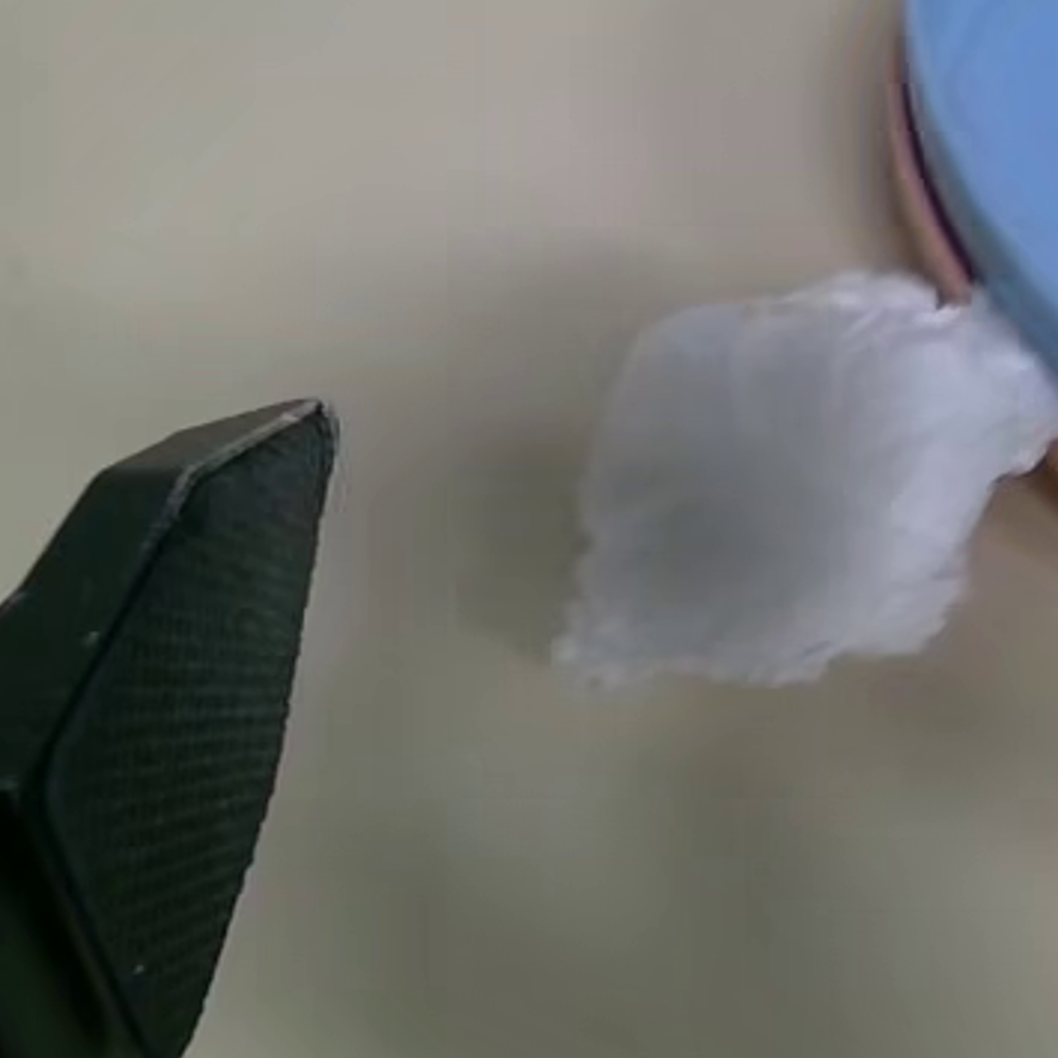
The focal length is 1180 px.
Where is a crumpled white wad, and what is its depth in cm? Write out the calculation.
Location: (803, 472)
Edges: (813, 679), (821, 283)
Size in pixels = √((821 - 813)² + (679 - 283)²) = 396 px
Actual size ≈ 5.0 cm
Depth = focal length × actual size / size in pixels = 1180 × 5.0 / 396 = 14.9 cm
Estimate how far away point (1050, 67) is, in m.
0.232
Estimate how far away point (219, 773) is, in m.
0.076
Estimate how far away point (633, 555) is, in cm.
14.8
